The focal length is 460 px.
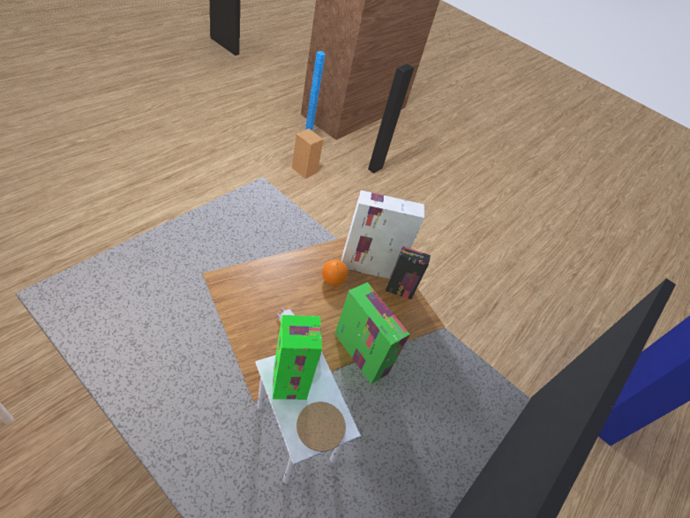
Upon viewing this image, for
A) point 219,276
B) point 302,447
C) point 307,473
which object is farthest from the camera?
point 219,276

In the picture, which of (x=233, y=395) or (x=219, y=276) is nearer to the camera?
(x=233, y=395)

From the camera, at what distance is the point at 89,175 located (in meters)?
2.499

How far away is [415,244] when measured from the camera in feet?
8.618

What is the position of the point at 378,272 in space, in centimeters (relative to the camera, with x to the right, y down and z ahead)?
(10.7, 4.2, 146.3)

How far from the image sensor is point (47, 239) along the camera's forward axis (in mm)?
2179

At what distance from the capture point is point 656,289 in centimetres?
91.5

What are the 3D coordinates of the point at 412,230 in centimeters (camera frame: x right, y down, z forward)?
(19.2, -8.0, 131.6)

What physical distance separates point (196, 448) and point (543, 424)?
0.741 m

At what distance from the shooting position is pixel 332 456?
1.062 m

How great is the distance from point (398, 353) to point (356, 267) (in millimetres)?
374

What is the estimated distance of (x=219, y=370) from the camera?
3.859 ft

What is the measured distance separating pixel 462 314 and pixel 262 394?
1514 mm

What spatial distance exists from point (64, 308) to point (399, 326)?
86.3 cm

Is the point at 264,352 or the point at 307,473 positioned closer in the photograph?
the point at 307,473

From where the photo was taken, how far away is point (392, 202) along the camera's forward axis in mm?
1291

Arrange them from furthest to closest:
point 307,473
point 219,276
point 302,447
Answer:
1. point 219,276
2. point 307,473
3. point 302,447

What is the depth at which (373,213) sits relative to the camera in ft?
4.209

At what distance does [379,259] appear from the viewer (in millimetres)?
1421

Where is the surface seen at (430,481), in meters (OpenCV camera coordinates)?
(0.201, 0.524, 1.097)

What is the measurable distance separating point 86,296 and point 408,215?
2.923ft

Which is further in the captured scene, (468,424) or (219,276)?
(219,276)

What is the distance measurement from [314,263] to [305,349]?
0.674m
